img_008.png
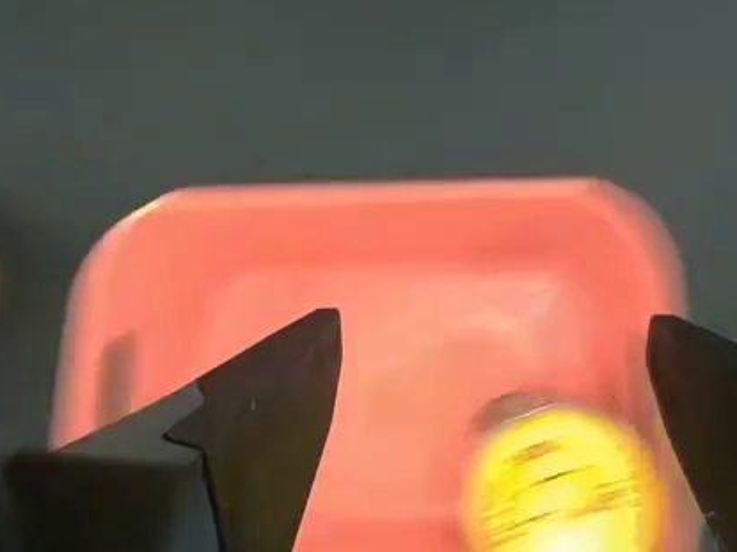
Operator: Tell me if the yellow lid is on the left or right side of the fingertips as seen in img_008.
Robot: right
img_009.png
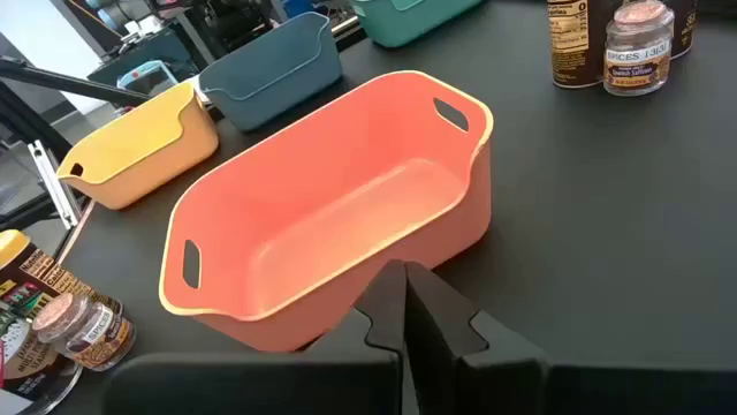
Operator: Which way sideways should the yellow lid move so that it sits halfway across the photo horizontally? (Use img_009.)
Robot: right
